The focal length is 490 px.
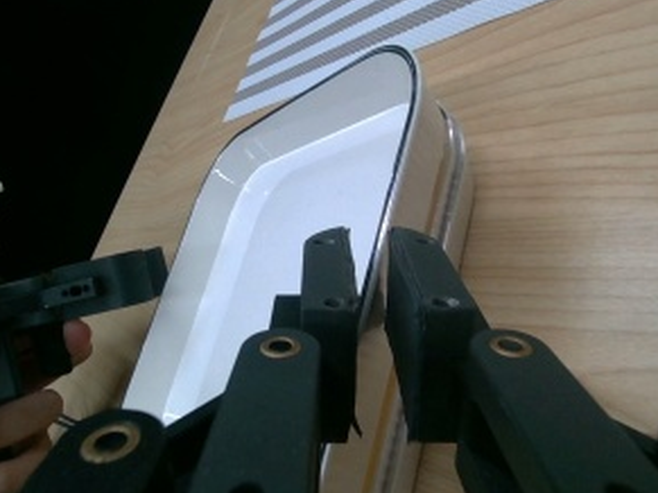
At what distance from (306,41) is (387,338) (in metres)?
0.26

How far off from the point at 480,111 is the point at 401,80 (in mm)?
32

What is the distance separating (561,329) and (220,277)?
15.3 cm

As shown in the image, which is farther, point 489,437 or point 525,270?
point 525,270

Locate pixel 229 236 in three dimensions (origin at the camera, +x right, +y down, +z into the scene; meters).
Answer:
(-0.048, -0.005, 0.237)

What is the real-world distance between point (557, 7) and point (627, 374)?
0.12m

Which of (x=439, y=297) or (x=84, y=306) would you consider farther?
(x=84, y=306)

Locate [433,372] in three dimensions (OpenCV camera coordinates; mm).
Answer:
(15, 19, 73)

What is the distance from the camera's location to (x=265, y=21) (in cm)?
37.3

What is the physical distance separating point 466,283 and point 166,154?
343 mm

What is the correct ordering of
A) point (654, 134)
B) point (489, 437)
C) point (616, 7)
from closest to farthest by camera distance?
1. point (489, 437)
2. point (654, 134)
3. point (616, 7)

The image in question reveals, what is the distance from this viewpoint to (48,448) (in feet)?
0.81

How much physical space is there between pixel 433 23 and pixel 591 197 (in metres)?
0.12

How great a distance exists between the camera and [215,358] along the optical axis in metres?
0.21

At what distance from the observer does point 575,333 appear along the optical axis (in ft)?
0.39

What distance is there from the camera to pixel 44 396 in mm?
236

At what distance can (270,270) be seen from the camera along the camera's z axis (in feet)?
0.67

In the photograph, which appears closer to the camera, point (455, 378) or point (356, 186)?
point (455, 378)

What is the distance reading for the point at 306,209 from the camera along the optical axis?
0.20 metres

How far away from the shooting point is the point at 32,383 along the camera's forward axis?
0.24 meters

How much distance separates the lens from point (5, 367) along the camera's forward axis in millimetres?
205

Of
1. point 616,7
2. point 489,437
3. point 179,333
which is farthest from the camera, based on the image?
point 179,333

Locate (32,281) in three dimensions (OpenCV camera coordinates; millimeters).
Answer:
(-125, 15, 206)
